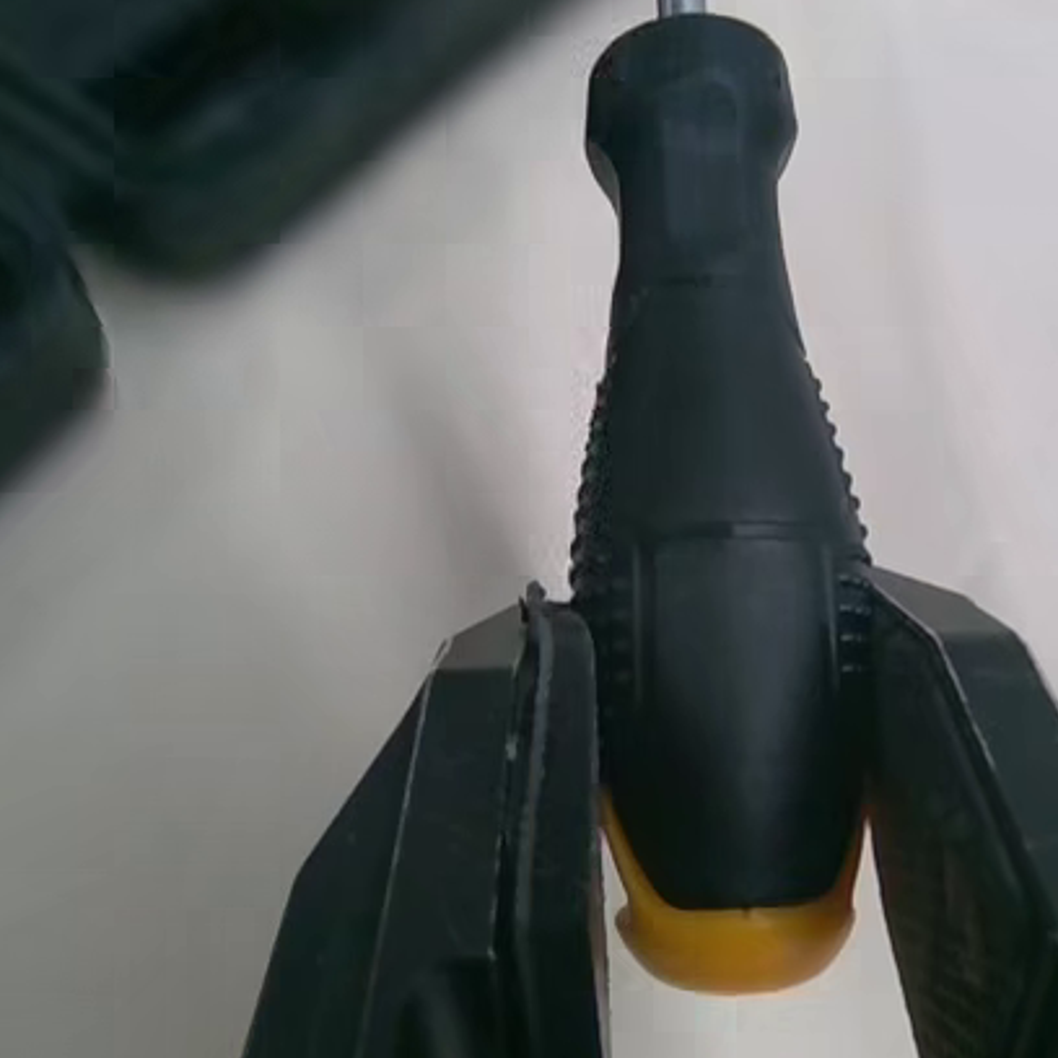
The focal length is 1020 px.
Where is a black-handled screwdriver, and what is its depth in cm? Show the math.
Location: (719, 553)
Edge pixels: (588, 454), (837, 447)
Size in the image = √((837 − 588)² + (454 − 447)²) = 249 px
Actual size ≈ 2.2 cm
Depth = focal length × actual size ÷ size in the image = 1020 × 2.2 ÷ 249 = 9.0 cm
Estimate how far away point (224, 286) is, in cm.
17.9
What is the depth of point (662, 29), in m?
0.100
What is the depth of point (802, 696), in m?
0.081
